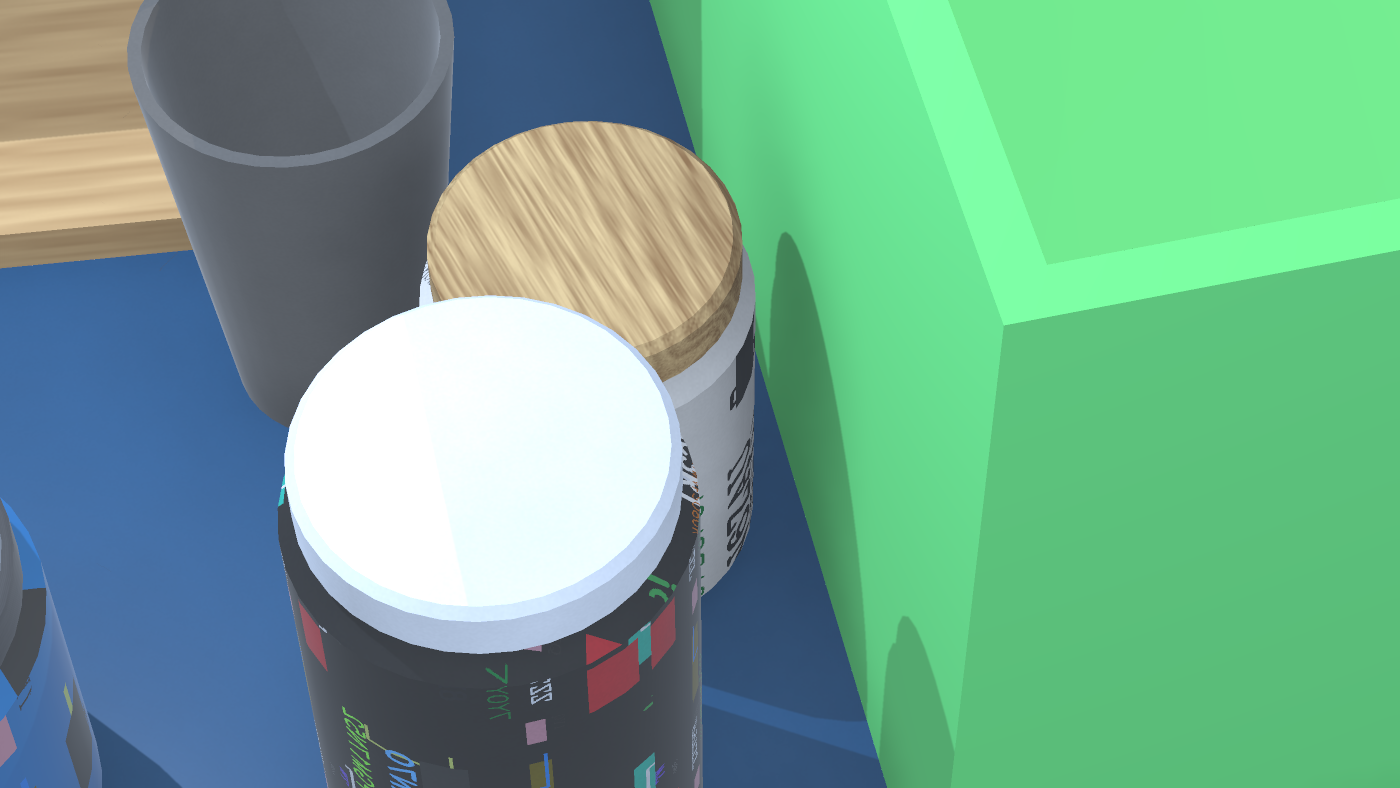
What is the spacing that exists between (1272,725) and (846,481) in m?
0.106

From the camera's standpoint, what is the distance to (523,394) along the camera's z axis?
24.45 inches

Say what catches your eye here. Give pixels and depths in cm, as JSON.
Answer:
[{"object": "jar", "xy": [495, 556], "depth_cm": 60.0}]

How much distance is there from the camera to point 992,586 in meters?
0.597

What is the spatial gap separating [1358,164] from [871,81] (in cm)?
26.9

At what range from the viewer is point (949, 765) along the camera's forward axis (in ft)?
2.142

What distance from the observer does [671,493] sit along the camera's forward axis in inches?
23.99

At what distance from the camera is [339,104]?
770mm

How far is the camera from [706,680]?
74.9cm

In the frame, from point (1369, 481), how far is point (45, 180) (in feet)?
1.207

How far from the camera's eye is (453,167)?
33.02 inches

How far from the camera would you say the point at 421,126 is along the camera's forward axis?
2.315 ft

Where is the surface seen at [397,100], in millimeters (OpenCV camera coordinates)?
(-70, -68, 760)

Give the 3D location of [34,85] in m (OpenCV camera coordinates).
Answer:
(-0.170, -0.079, 0.839)

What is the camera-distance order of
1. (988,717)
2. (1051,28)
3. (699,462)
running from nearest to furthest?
(988,717)
(699,462)
(1051,28)

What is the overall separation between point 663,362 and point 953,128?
0.137 metres

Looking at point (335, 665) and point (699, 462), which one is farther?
point (699, 462)

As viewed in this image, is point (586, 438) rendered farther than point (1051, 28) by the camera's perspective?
No
